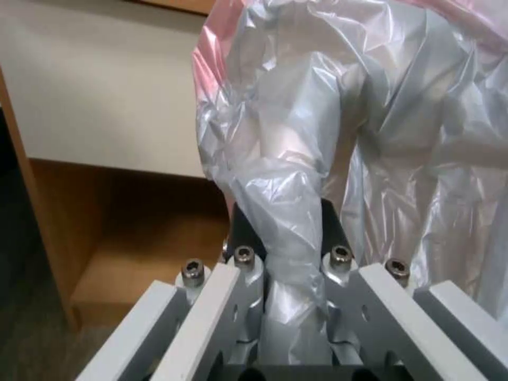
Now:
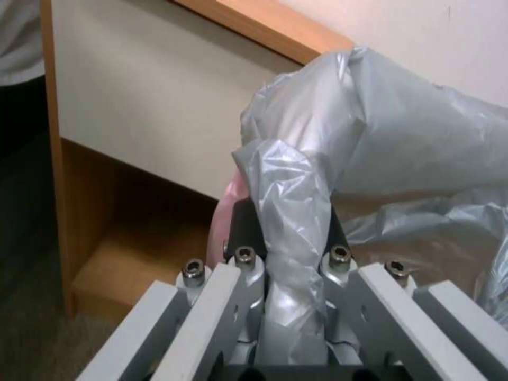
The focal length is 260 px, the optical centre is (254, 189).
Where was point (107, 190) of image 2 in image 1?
[91, 203]
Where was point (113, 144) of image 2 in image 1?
[79, 150]
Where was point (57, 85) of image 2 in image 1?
[13, 106]
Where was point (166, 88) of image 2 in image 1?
[117, 80]
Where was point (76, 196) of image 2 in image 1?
[58, 213]
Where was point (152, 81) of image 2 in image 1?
[102, 77]
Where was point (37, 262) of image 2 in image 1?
[37, 290]
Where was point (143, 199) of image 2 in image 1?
[130, 205]
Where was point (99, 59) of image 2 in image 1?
[47, 69]
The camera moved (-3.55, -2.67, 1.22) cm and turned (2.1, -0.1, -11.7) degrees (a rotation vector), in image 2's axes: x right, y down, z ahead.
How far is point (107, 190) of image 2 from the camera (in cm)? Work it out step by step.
Same point in image 1: (91, 203)
Lens distortion: small
Without the rotation = (91, 203) rotated by (-2.1, 0.1, 11.7) degrees = (91, 179)
Parallax in x = 91 − 107 = -16 px
Pixels from centre = 91 − 254 = -163 px
Depth = (focal length × move right − pixels from centre × move ahead) ÷ parallax = (260 × (-3.55) − (-163) × 1.22) ÷ (-16) = (-923 − (-198.86)) ÷ (-16) = -724.14 ÷ (-16) = 45.3 cm
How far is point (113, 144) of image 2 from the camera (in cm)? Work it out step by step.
Same point in image 1: (79, 150)
Lens distortion: small, but non-square pixels can throw off triangulation
Estimated depth ≈ 29.7 cm
